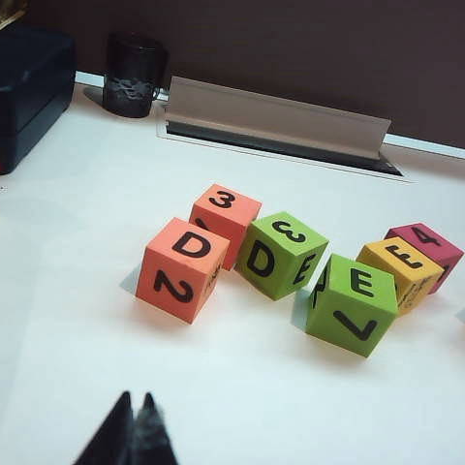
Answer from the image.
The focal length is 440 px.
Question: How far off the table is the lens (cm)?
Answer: 24 centimetres

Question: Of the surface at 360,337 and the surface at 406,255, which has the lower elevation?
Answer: The surface at 360,337

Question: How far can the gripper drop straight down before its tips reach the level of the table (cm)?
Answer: 15 centimetres

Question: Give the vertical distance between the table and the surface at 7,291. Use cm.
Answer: 0 centimetres

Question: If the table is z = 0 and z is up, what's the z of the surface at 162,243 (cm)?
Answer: 5 centimetres

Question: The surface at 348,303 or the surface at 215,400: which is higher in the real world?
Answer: The surface at 348,303

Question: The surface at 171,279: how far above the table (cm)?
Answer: 3 centimetres

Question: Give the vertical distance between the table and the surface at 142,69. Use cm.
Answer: 7 centimetres

